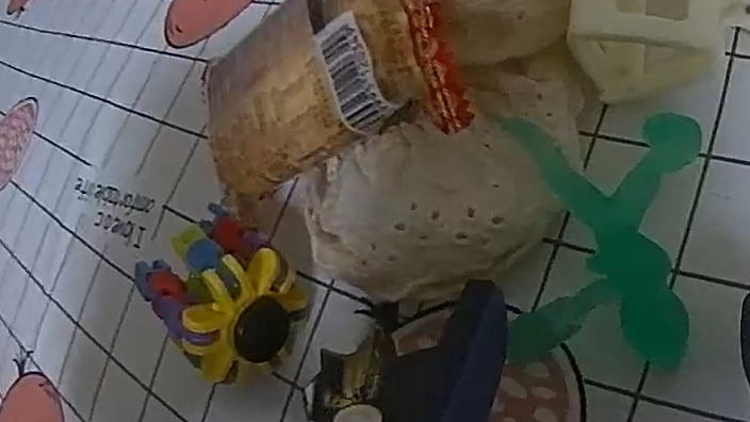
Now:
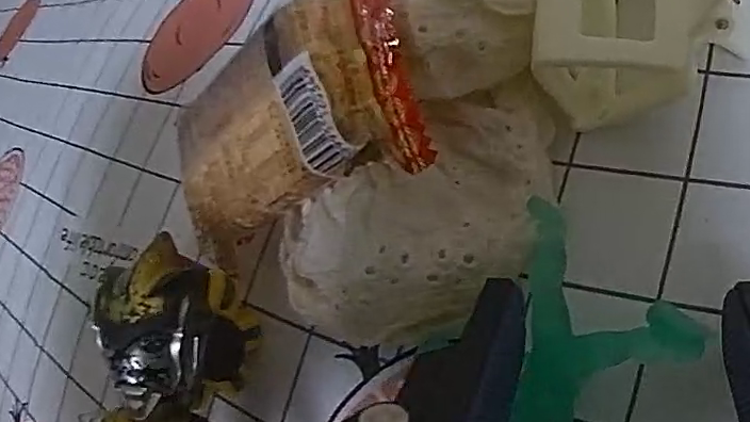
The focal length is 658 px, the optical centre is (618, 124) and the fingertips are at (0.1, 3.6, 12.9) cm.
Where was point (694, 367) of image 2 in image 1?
[708, 336]
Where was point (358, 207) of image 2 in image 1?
[390, 165]
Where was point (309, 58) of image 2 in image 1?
[353, 17]
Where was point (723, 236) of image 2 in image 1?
[742, 212]
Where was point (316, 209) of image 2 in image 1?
[345, 166]
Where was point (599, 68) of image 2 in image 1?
[630, 44]
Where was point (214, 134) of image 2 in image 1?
[247, 88]
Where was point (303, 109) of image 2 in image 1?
[344, 66]
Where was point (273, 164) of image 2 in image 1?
[307, 119]
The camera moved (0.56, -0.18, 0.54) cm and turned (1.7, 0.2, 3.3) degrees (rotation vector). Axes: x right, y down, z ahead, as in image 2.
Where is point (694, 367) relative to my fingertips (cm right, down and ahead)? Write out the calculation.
Same point in image 1: (708, 336)
Lens distortion: small
With the camera's turn undone = (708, 336) rotated by (-1.7, -0.2, -3.3) degrees = (719, 352)
Disparity in x = 719 - 694 = 25 px
Pixels from centre = 719 - 618 = 101 px
Depth = (focal length × move right - pixels from centre × move ahead) / disparity = (658 × 0.56 - 101 × 0.54) / 25 = (368.48 - 54.54) / 25 = 313.94 / 25 = 12.6 cm
Right of the camera ≈ 1.5 cm
Down from the camera ≈ 4.9 cm
From the fingertips = (right, down, depth) - fingertips = (1.5, 4.9, 12.6) - (0.1, 3.6, 12.9) = (1.4, 1.3, -0.3) cm
Is that point where the fingertips would close? maybe
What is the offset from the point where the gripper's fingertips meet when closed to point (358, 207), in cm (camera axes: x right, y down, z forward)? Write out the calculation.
Same point in image 1: (390, 165)
Lens distortion: too large to triangulate
Depth by eye ≈ 12.6 cm
Right of the camera ≈ -5.3 cm
Down from the camera ≈ 1.7 cm
From the fingertips = (right, down, depth) - fingertips = (-5.3, 1.7, 12.6) - (0.1, 3.6, 12.9) = (-5.4, -1.9, -0.3) cm
Is that point where the fingertips would close? no
